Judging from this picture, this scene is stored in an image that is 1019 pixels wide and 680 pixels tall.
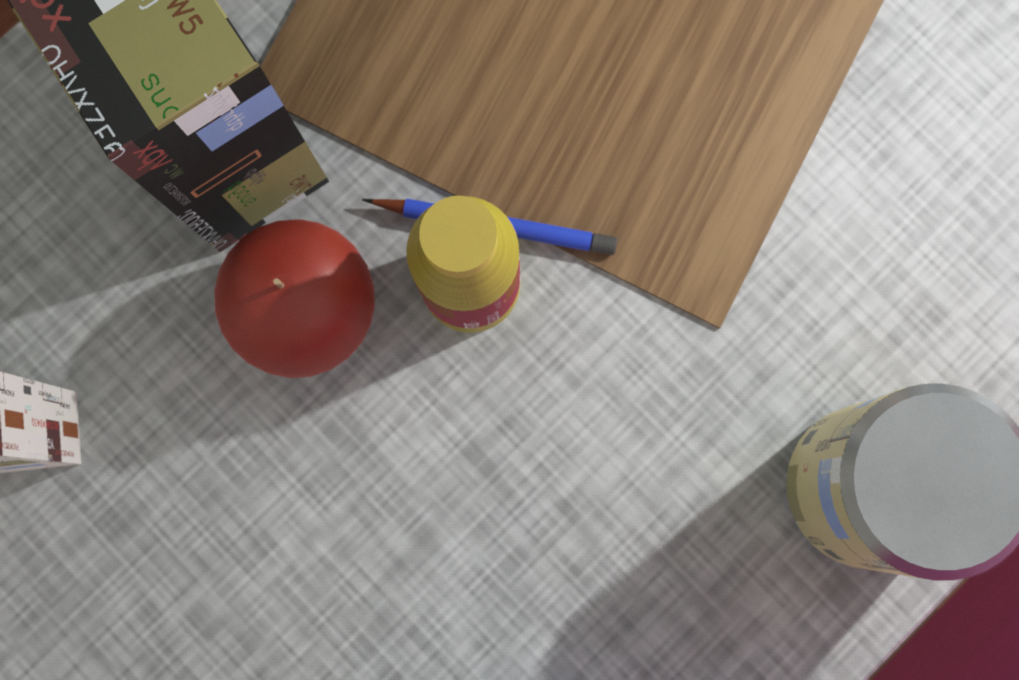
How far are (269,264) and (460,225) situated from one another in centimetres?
9.5

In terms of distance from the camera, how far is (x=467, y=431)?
59.1 centimetres

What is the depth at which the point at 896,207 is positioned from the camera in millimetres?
602

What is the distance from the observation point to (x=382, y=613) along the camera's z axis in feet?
1.904

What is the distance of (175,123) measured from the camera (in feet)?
1.475

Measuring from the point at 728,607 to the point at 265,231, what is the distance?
0.266 metres

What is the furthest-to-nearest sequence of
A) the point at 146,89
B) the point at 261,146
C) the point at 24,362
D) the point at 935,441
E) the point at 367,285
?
the point at 24,362 → the point at 367,285 → the point at 261,146 → the point at 935,441 → the point at 146,89

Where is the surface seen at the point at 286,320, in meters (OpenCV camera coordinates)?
(-0.093, -0.008, 0.535)

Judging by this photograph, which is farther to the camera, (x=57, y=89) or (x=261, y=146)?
(x=57, y=89)

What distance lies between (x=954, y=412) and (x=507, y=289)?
183 millimetres

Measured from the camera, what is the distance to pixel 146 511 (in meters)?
0.588

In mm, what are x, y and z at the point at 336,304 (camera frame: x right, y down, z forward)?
(-73, -15, 541)

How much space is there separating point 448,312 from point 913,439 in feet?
0.641

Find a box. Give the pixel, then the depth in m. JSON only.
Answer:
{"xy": [178, 107], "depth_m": 0.444}

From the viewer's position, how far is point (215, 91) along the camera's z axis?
446 mm

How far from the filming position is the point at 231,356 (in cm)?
59.7

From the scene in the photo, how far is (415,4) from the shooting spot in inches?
24.25

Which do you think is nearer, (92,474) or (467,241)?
(467,241)
